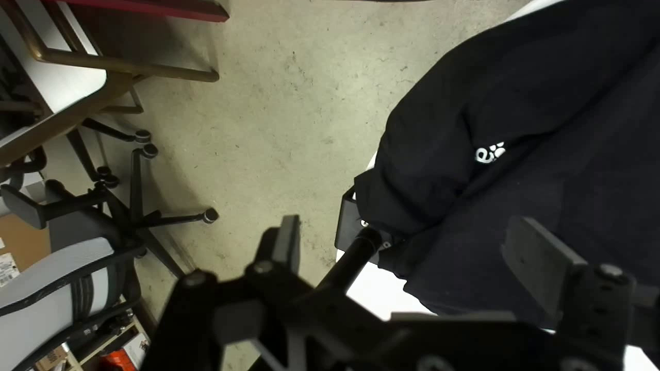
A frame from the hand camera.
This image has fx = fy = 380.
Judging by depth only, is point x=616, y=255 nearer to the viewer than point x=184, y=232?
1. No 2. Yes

2

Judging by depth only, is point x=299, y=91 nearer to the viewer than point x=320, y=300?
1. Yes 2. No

2

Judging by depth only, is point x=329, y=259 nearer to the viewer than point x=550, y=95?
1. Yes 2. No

2

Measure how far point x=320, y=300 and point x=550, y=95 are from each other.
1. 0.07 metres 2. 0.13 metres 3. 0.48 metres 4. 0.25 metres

4

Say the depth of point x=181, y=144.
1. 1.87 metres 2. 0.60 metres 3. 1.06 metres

1

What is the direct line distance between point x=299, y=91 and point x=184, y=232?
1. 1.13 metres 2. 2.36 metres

1

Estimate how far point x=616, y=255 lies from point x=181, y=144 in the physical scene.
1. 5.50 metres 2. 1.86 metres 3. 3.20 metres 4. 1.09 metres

2

